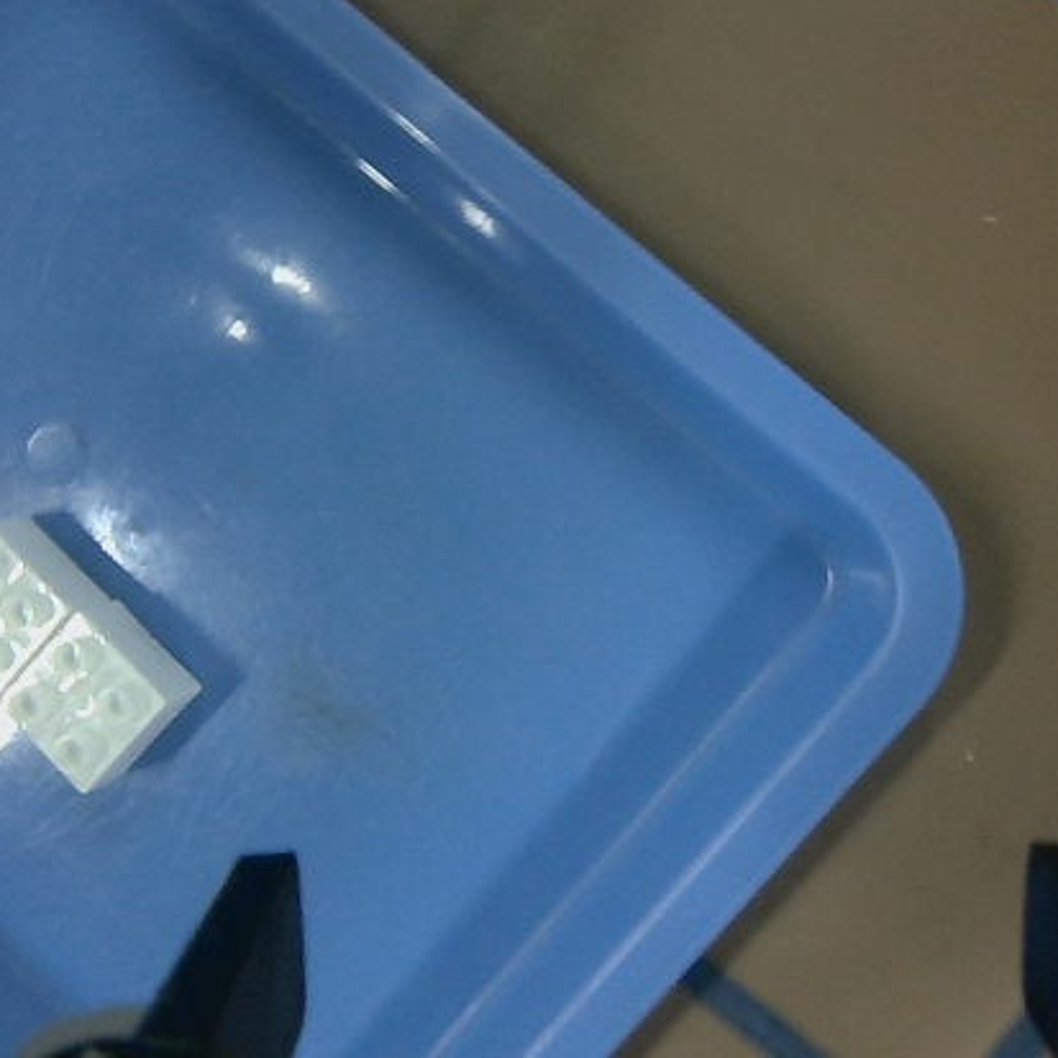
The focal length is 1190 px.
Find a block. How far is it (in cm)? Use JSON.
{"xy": [98, 692], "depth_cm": 31.6}
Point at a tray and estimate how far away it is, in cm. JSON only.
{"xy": [549, 603], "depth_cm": 31.6}
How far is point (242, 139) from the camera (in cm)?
31.7
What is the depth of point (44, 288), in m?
0.329
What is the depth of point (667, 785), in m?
0.303
